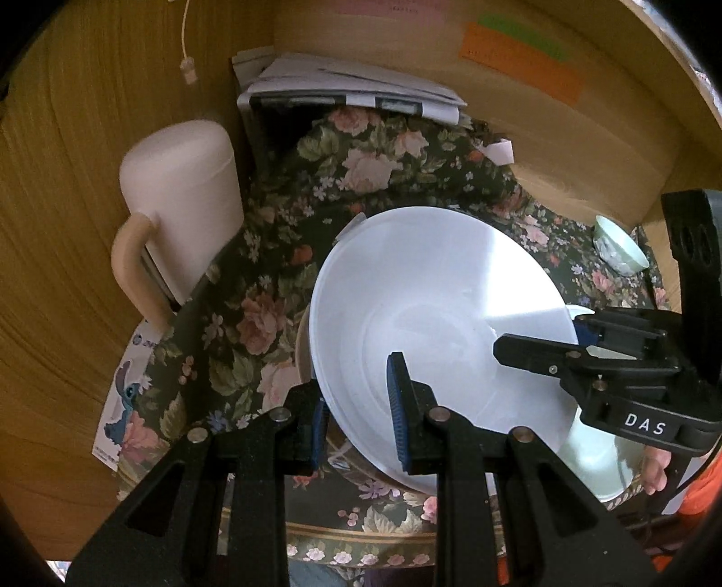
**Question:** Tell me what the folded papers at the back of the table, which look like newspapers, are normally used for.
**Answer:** Newspapers are normally used for reading news and articles.

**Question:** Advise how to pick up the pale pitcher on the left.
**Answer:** Grasp it by its curved handle and keep it upright in case there is liquid inside.

**Question:** What distance is pixel (320, 360) from the camera at? A rough figure will do.
**Answer:** roughly 99 mm

**Question:** Please report the distance between the lens and the handle at pixel (132, 256). A rough figure will do.
**Answer:** roughly 107 mm

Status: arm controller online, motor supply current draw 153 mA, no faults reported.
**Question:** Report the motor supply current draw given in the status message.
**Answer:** The motor supply current draw is 153 mA.

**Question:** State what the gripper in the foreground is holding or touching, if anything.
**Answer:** The gripper is holding a white bowl by its rim, with one jaw inside it and the other outside.

